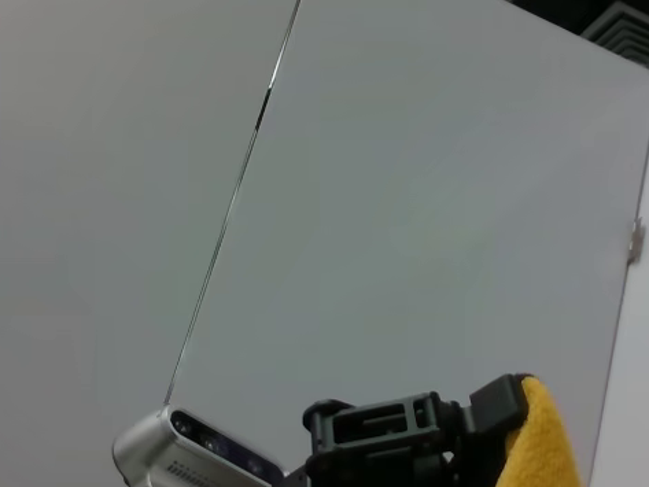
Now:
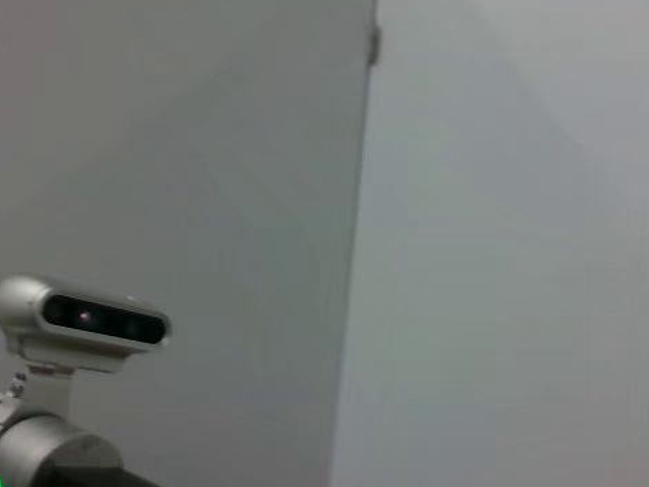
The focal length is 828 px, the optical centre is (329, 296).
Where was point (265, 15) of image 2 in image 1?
[523, 203]
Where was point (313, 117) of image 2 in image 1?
[563, 312]
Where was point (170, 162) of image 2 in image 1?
[405, 341]
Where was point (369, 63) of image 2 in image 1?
[630, 262]
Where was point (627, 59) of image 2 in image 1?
out of view
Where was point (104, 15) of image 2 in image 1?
[362, 187]
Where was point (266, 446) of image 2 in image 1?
out of view
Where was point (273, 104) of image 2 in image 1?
[521, 294]
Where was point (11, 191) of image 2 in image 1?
[241, 350]
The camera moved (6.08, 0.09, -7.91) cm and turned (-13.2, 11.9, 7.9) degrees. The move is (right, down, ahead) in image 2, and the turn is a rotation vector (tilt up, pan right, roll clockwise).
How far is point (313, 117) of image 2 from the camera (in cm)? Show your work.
Match in image 1: (563, 312)
Lens distortion: small
Corrected for the turn = (563, 312) rotated by (13.2, -11.9, -7.9) degrees = (375, 101)
Parallax in x = 375 − 313 = 62 px
Pixels from centre = 375 − 329 = 46 px
Depth = (focal length × move right − pixels from centre × move ahead) ÷ parallax = (828 × 6.08 − 46 × (-7.91)) ÷ 62 = (5034.24 − (-363.86)) ÷ 62 = 5398.1 ÷ 62 = 87.1 cm
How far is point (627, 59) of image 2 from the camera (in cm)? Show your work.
Match in image 1: out of view, so can't triangulate
Estimated depth ≈ 62.5 cm
